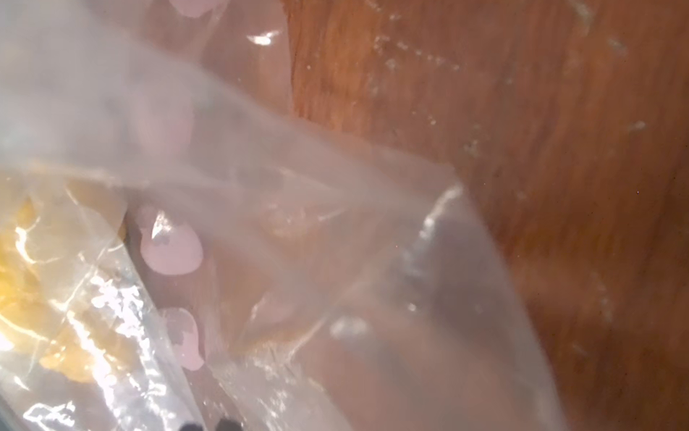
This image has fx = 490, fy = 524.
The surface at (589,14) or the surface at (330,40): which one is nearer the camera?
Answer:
the surface at (589,14)
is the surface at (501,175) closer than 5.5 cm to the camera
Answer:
no
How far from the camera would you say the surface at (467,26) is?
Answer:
9.7 cm
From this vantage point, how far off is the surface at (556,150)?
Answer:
9.6 cm
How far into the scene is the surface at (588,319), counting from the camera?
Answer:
10.2 cm
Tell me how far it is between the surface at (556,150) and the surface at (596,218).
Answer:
1.2 cm
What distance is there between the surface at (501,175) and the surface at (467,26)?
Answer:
2.7 cm
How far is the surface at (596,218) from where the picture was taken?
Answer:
9.7 cm
